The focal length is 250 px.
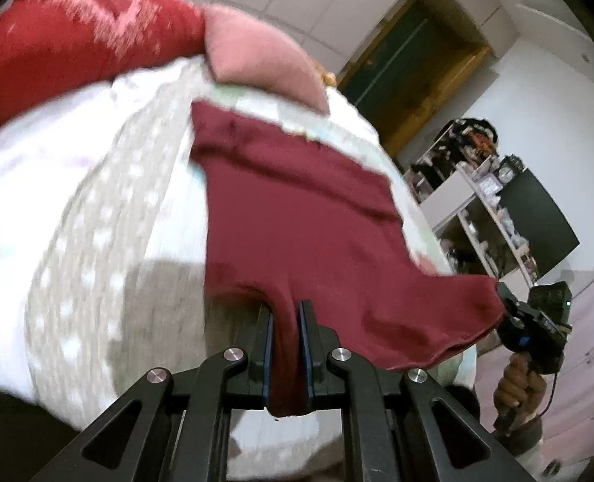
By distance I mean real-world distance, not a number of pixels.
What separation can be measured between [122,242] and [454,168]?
2.41 metres

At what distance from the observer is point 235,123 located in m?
0.34

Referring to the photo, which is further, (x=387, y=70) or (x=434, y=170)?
(x=387, y=70)

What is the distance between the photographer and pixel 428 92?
2.18 meters

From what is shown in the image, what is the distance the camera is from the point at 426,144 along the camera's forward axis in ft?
7.77

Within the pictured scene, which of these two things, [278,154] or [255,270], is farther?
[278,154]

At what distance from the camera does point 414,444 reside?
0.04 meters

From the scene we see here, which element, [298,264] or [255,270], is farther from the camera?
[298,264]

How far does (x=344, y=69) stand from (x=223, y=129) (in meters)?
2.76

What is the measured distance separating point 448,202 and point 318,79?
148.3cm

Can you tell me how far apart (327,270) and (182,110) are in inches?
13.44

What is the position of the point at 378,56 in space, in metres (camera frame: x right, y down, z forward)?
(1.070, -2.351, 2.404)

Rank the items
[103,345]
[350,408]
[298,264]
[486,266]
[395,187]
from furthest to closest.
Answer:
[486,266]
[395,187]
[298,264]
[103,345]
[350,408]

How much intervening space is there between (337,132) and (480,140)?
1855mm

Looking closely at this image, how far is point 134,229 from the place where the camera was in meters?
0.19

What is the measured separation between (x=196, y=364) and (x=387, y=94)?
3.60m

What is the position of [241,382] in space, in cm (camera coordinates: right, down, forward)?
(-1.7, 4.4, 6.6)

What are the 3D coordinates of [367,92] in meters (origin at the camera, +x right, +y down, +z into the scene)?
(0.976, -2.003, 2.842)

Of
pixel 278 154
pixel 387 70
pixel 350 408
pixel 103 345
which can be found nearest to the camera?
pixel 350 408

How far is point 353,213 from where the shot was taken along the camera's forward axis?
0.38m

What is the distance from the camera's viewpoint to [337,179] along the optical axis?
1.383 ft

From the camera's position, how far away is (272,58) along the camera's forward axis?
1.586 ft

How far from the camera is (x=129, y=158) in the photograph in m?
0.23
